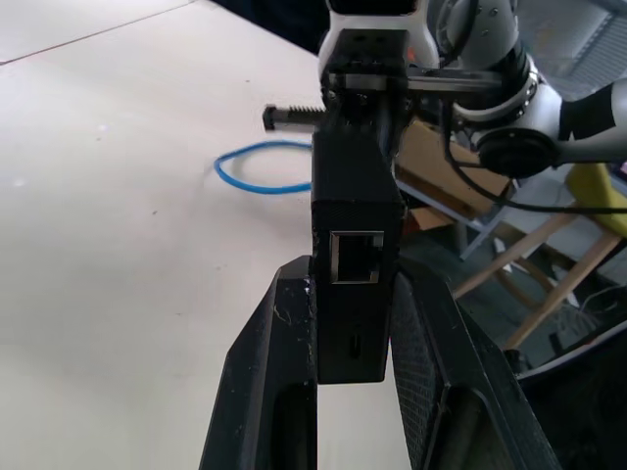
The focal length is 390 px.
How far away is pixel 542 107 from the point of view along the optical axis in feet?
0.980

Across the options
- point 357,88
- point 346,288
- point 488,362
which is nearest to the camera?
point 488,362

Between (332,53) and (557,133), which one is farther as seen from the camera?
(557,133)

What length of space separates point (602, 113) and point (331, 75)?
247 mm

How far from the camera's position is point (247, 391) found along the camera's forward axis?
0.201 ft

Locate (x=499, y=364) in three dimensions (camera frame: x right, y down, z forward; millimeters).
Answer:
(30, 21, 63)

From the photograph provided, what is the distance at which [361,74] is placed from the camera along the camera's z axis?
0.583ft

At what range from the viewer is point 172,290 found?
0.223 metres

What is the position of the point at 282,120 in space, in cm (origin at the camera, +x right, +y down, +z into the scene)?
(-1.7, -6.2, 20.4)

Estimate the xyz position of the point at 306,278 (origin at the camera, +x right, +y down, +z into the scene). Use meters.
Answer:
(-0.002, 0.009, 0.083)

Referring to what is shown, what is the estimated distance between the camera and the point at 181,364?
7.64 inches

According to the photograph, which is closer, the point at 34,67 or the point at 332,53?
the point at 332,53

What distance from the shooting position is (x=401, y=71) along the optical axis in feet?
0.564

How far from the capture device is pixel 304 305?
7.4 cm

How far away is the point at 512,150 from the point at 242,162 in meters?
0.227

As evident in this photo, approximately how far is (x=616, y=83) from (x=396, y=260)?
0.337m

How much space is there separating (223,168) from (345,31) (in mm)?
168

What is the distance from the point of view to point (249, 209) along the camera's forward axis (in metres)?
0.301

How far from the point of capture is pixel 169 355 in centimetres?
19.5

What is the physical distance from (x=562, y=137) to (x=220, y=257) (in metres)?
0.290

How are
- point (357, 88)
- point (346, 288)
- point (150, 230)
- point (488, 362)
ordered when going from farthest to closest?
point (150, 230) > point (357, 88) > point (346, 288) > point (488, 362)

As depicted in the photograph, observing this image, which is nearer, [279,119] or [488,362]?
[488,362]
